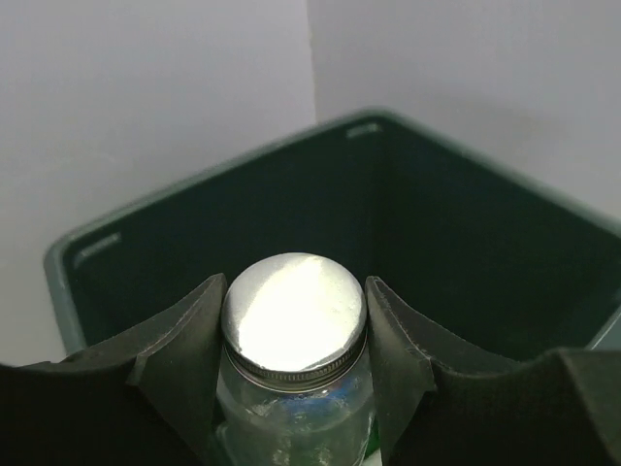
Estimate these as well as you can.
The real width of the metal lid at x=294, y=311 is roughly 5 centimeters.
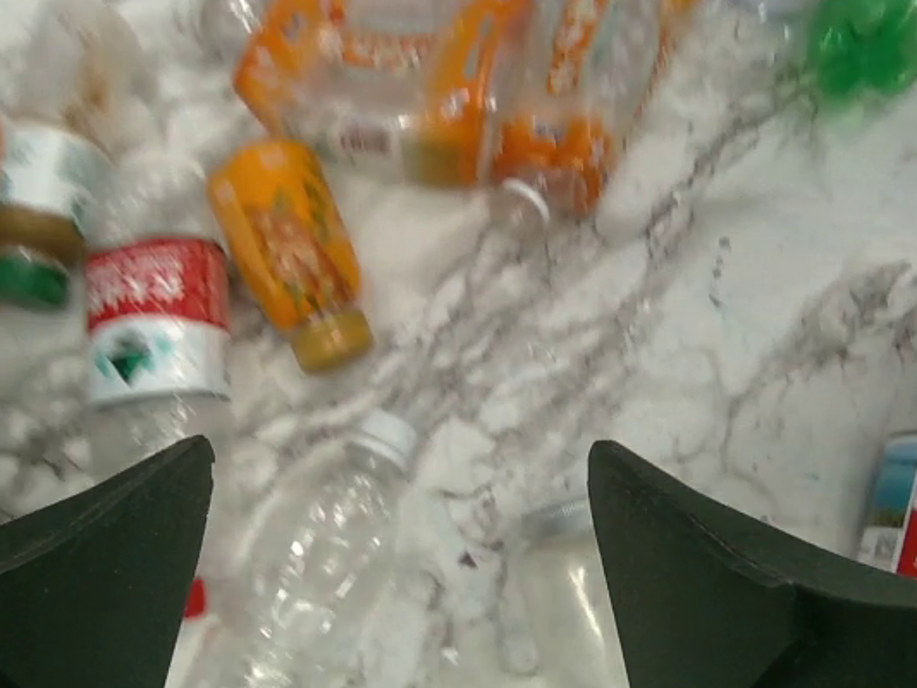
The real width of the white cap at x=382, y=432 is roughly 2 centimeters.
